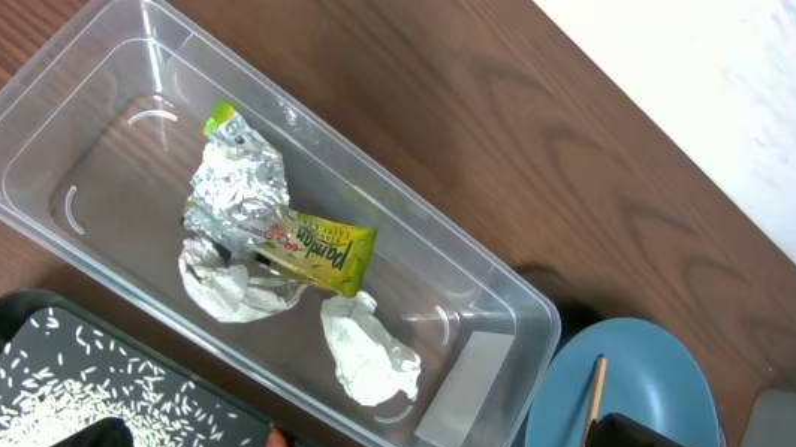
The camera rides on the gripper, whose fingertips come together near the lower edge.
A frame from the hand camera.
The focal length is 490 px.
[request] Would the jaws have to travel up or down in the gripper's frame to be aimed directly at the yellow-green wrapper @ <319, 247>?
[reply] Down
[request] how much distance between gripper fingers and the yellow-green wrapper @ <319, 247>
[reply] 0.234 m
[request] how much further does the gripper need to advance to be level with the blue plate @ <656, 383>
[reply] 0.272 m
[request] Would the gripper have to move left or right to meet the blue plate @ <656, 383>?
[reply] Right
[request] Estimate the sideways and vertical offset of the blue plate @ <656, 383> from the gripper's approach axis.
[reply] 0.267 m to the right; 0.208 m down
